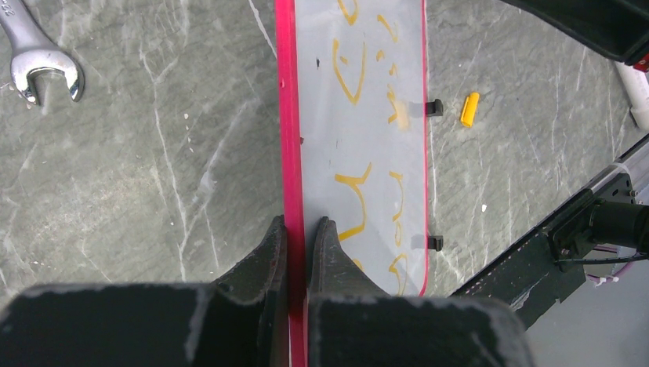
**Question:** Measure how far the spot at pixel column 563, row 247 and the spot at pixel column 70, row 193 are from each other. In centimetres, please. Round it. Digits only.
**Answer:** 60

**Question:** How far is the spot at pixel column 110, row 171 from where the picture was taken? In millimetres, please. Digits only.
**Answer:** 274

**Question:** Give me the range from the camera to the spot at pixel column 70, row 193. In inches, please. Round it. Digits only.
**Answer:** 10

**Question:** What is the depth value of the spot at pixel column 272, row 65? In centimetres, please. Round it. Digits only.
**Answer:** 32

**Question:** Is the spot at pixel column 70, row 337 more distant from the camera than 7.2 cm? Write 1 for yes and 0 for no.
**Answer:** 0

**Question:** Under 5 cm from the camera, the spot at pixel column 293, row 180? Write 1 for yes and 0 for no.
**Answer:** 0

